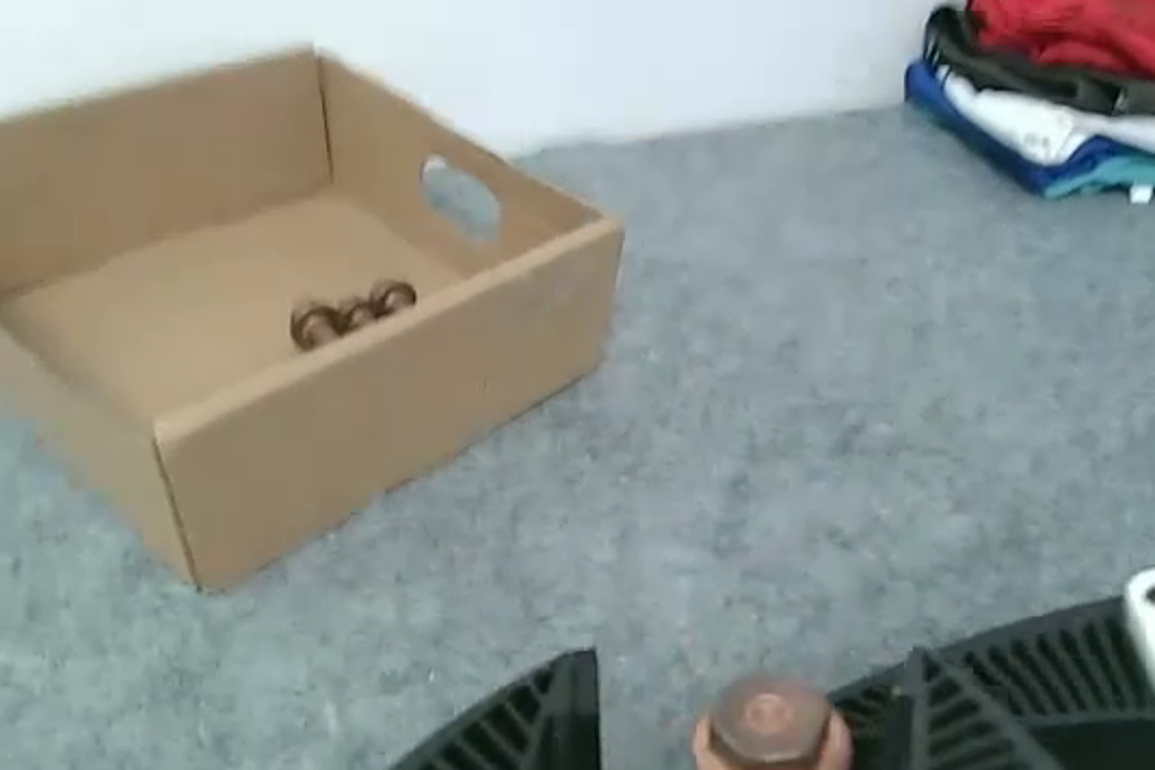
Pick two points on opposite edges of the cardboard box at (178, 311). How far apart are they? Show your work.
Actual size ≈ 20.0 cm
Opposite edges: (18, 406), (469, 141)
Size in pixels = sqrt((469 - 18)^2 + (406 - 141)^2) = 523 px
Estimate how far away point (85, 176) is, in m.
0.39
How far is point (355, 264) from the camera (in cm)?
44.2
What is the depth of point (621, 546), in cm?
34.8
